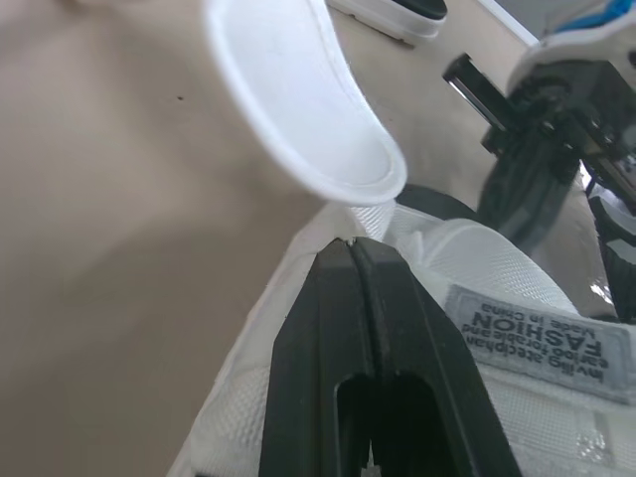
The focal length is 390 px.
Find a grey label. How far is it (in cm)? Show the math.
Location: (579, 355)
Opposite edges: (531, 375), (548, 313)
Size in the image = √((548 - 531)² + (375 - 313)²) = 64 px
Real size ≈ 1.3 cm
Distance = focal length × real size / size in the image = 390 × 1.3 / 64 = 7.9 cm
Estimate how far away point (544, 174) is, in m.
0.17
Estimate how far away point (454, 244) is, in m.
0.12
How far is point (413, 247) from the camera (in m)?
0.12
